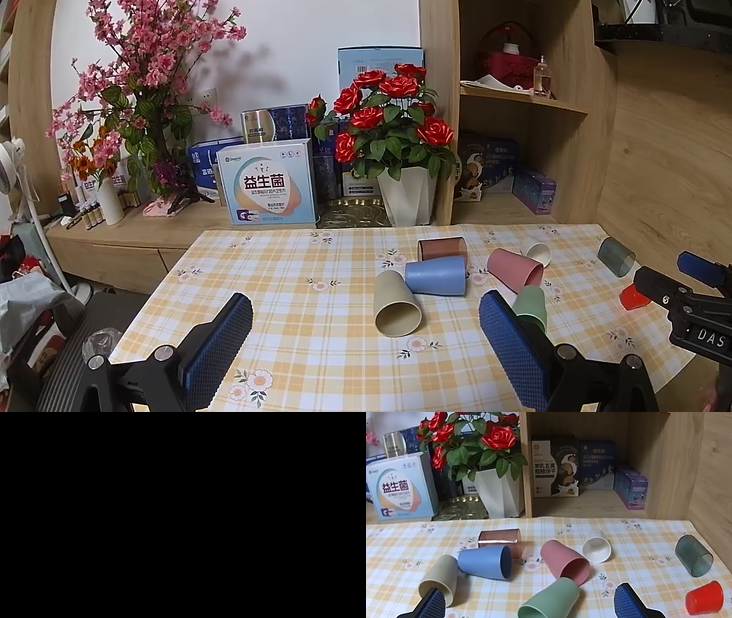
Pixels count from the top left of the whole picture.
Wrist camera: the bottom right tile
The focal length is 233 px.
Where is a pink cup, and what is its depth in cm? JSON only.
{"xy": [564, 561], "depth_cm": 43.5}
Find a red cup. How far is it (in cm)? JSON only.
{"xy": [705, 598], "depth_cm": 33.6}
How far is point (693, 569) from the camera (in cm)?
44.7
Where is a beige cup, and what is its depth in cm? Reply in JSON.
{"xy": [439, 580], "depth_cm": 40.0}
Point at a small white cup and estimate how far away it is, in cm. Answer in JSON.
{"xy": [596, 546], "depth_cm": 52.0}
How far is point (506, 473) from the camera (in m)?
0.651
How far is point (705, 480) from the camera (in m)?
0.547
